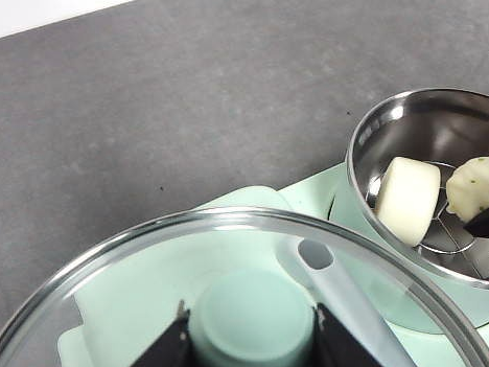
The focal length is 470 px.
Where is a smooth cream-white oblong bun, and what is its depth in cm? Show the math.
Position in the image: (411, 182)
Endpoints: (378, 193), (433, 208)
Span in pixels = √((433 - 378)² + (208 - 193)²) = 57 px
Real span ≈ 3.8 cm
Distance = focal length · real span / span in pixels = 470 · 3.8 / 57 = 31.3 cm
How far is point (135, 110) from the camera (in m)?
0.514
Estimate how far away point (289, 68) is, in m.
0.564
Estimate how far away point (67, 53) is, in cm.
55.6
